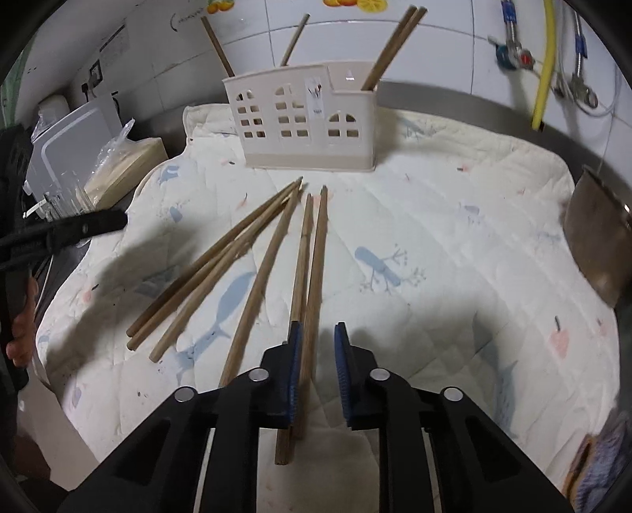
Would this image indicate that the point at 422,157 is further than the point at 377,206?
Yes

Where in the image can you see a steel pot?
[600,237]

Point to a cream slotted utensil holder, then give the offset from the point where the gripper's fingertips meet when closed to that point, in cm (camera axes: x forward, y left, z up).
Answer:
(308,126), offset (12.8, 0.9, 20.6)

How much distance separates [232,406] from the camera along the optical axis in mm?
61

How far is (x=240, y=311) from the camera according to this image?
168 mm

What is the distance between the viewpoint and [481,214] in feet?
0.72

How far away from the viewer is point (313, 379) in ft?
0.43

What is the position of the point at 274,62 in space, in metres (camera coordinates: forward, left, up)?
(0.308, 0.071, 0.360)

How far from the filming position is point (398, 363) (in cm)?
13.3

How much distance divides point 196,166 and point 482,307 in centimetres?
44.4

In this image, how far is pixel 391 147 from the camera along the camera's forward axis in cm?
32.5

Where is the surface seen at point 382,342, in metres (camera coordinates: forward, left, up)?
(0.144, -0.042, -0.047)

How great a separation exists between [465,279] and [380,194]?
13.2cm

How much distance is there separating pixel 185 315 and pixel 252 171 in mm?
233

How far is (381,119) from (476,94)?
172 mm

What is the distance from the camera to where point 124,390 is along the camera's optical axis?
12.7cm

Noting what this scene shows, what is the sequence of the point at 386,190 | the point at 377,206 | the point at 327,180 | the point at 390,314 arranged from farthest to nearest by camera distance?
the point at 327,180
the point at 386,190
the point at 377,206
the point at 390,314

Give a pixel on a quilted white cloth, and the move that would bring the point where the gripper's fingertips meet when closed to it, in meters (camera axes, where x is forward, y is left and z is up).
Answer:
(435, 221), offset (0.087, -0.117, 0.083)

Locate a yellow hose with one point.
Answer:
[546, 68]

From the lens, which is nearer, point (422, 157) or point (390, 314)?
point (390, 314)

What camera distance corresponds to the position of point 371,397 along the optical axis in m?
0.07
